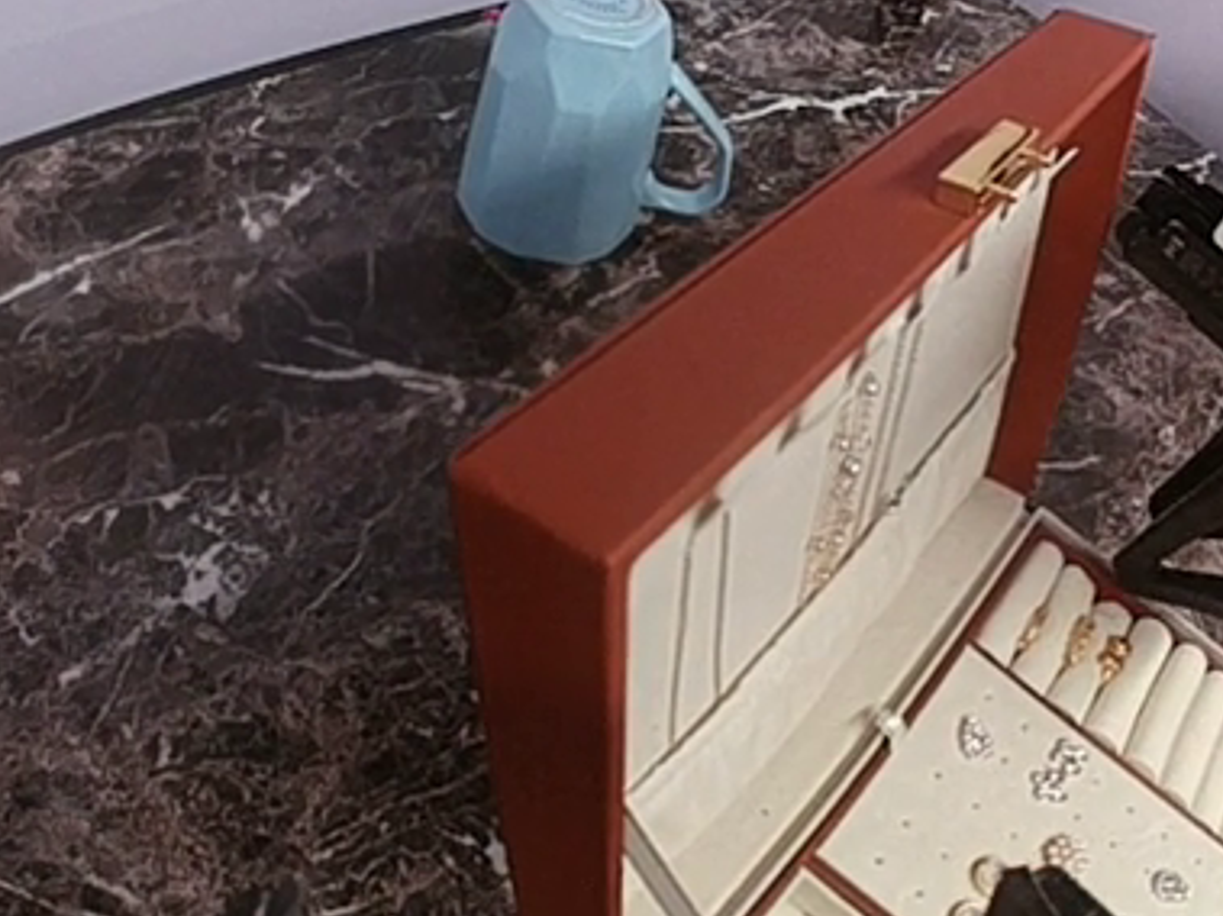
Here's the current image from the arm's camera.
Suppose a light puff of air blows the gold clasp slightly toward the camera's right. Do the gold clasp and the light-blue mug end up further apart or closer together?
further apart

To put a marker next to the gold clasp on the side farthest from the lid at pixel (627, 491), should it go on the left or right of the gold clasp in the photo?
right

